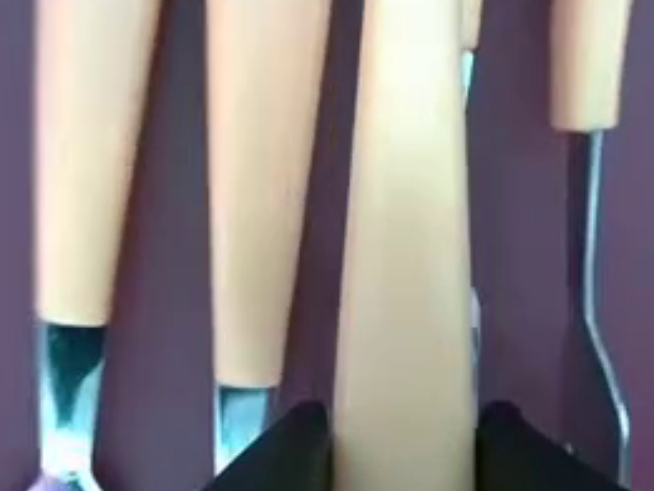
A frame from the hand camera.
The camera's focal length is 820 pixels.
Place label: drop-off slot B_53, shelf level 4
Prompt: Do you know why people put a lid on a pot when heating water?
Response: A lid traps heat and steam, so the water boils sooner.

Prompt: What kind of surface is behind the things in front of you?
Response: They are on a plain, dark purplish surface.

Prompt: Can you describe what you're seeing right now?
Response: I see several tools with pale, tan handles and metal ends against a dark purple surface, with one handle close up between two dark gripper fingers.

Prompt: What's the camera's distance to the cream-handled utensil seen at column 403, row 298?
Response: 0.093 m

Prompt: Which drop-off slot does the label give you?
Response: Slot B_53

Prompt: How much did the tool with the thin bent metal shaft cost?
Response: Can't tell from the photo.

